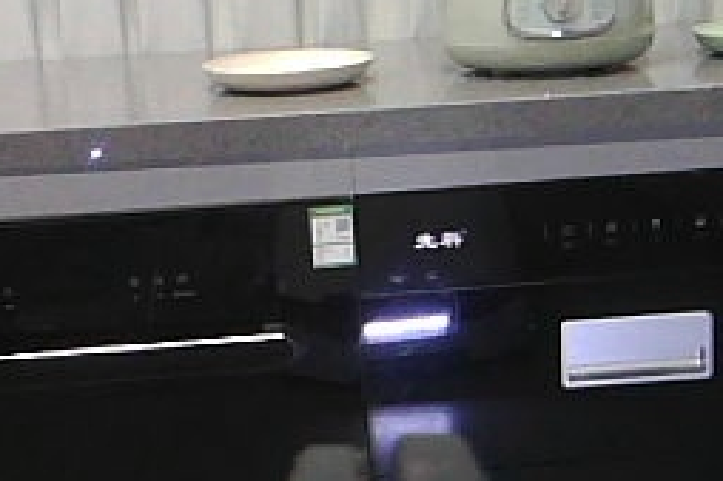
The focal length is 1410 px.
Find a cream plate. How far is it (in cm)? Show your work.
Pixel: (283, 69)
Edges: (206, 71), (362, 71)
Size in pixels = 362 - 206 = 156 px
Real size ~ 17.2 cm
Depth = focal length * real size / size in pixels = 1410 * 17.2 / 156 = 155.5 cm
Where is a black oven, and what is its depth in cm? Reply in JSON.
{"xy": [49, 419], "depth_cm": 143.5}
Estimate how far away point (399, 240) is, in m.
1.437
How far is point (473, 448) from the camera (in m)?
1.492
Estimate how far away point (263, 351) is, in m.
1.437
